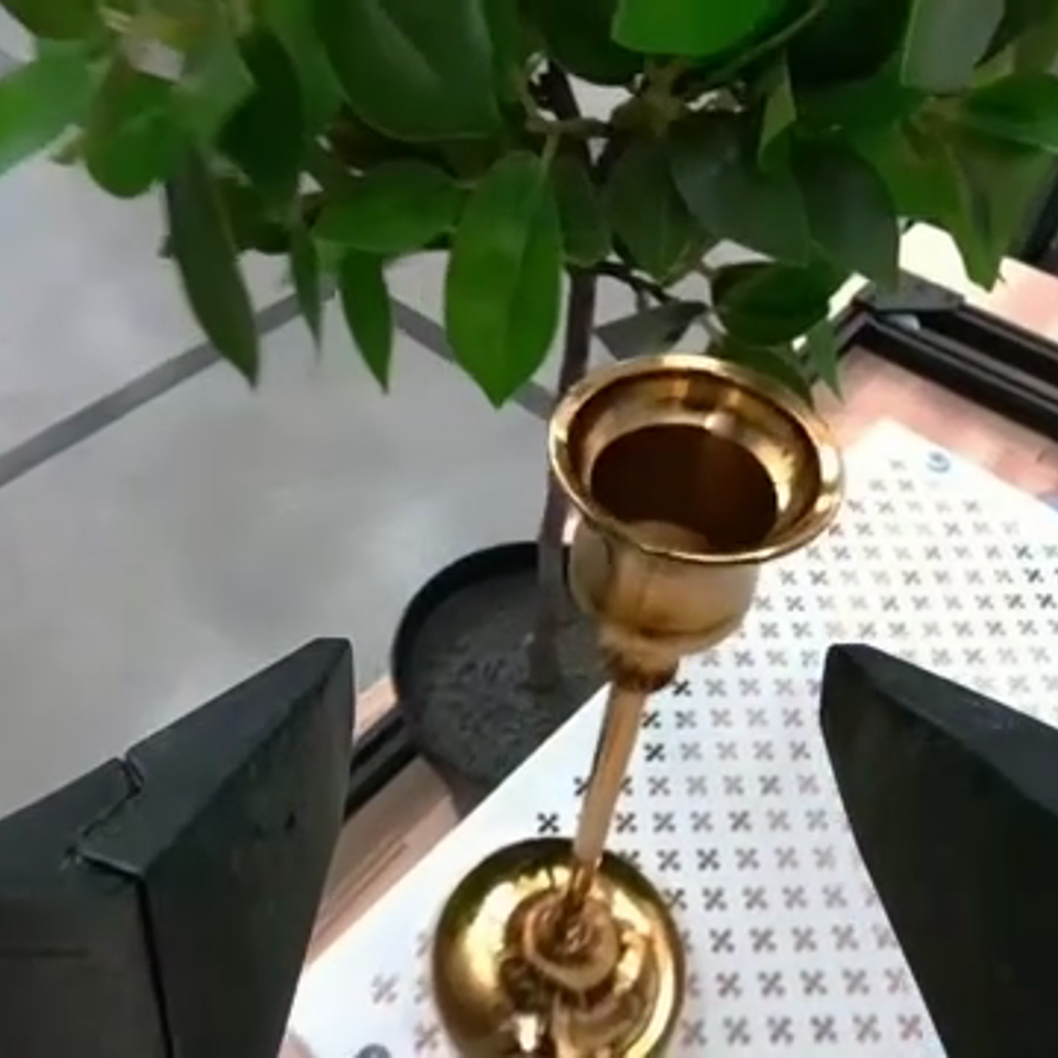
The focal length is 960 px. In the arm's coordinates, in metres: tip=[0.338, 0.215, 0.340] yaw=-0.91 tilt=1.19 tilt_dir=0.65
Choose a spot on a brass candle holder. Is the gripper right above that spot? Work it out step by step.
Brass candle holder: at (536, 988)
Where the gripper would land: below the image
Offset right in the image ≈ 0.003 m
Offset up in the image ≈ 0.038 m
Image right, in the arm's axes = (cos(yaw), sin(yaw)) = (cos(-0.91), sin(-0.91)) = (0.614, -0.790)
Image up, in the arm's axes = (-sin(yaw), cos(yaw)) = (0.790, 0.614)
Move = offset right × image right + offset up × image up = 0.003 × (0.614, -0.790) + 0.038 × (0.790, 0.614) = (0.032, 0.021) m
New position = tip + move = (0.338, 0.215) + (0.032, 0.021) = (0.370, 0.236) m
Distance to move = √(0.032² + 0.021²) = 0.038 m
Lined up (within 0.02 m)? 0.038 ≥ 0.02, so no
